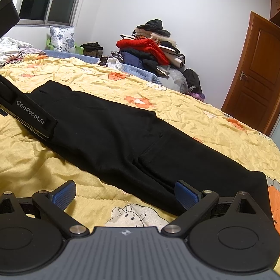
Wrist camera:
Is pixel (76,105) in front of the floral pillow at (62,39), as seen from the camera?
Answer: yes
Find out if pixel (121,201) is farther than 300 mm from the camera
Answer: no
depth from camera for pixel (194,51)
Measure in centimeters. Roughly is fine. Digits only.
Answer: 216
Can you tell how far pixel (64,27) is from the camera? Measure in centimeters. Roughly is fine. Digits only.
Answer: 184
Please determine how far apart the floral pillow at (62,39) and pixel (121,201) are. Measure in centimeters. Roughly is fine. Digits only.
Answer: 254
